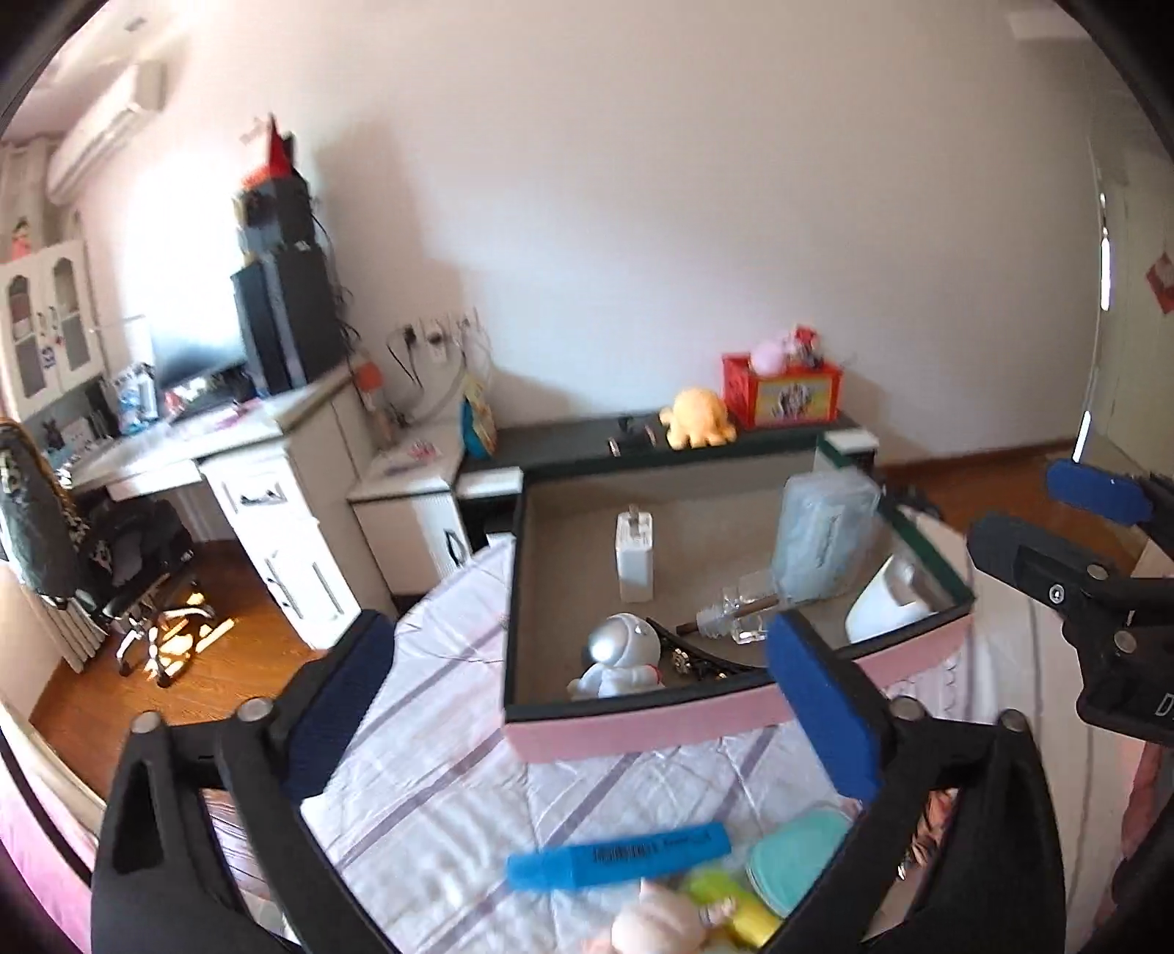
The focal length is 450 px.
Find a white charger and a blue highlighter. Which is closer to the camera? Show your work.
White charger: pixel (635, 554), depth ≈ 28.6 cm
Blue highlighter: pixel (620, 855), depth ≈ 15.2 cm
Comparison: 15.2 < 28.6
Closer: blue highlighter
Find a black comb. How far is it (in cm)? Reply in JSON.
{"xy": [697, 657], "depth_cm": 24.7}
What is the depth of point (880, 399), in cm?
142.8
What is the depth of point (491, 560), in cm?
37.2
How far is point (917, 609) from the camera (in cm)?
19.1
